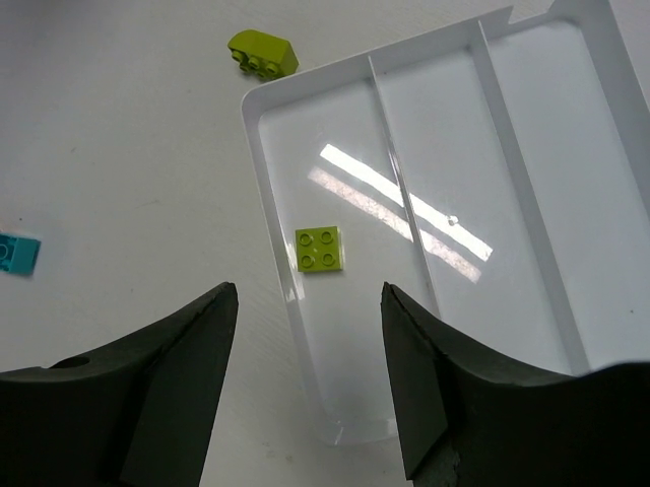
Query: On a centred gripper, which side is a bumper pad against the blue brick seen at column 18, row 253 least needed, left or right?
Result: right
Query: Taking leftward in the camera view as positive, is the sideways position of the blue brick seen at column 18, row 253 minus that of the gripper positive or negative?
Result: positive
